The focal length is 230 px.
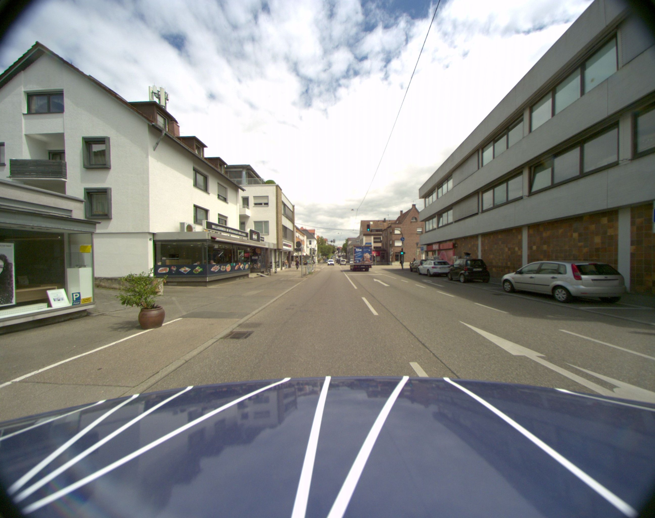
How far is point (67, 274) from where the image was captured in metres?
6.05

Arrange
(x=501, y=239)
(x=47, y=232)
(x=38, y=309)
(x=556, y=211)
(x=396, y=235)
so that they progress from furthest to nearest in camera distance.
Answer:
1. (x=396, y=235)
2. (x=501, y=239)
3. (x=556, y=211)
4. (x=38, y=309)
5. (x=47, y=232)

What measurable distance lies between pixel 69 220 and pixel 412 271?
1090 inches

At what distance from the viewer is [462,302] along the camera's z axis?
903cm

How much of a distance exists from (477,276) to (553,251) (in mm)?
3721

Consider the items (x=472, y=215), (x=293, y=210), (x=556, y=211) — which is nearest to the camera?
(x=556, y=211)

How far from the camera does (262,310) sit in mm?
7762

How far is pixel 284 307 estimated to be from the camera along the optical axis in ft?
27.2

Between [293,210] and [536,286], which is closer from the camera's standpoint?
[536,286]

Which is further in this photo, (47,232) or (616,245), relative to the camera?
(616,245)

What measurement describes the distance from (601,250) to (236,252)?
70.8 feet

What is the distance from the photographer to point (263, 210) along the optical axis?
28774 mm

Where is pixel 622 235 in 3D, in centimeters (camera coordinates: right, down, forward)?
(1160, -103, 910)

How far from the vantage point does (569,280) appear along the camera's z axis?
7648 mm

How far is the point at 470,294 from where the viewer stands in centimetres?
1111

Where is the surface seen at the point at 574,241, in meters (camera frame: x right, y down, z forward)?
(11.87, -0.99, 11.11)

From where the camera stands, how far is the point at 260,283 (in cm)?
1592

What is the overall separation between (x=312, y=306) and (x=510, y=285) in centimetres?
889

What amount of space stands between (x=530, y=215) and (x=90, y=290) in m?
19.4

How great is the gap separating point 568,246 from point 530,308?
658cm

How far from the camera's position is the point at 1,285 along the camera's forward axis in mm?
4643

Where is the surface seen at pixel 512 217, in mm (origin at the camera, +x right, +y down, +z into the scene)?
(11702, -2778, 14664)
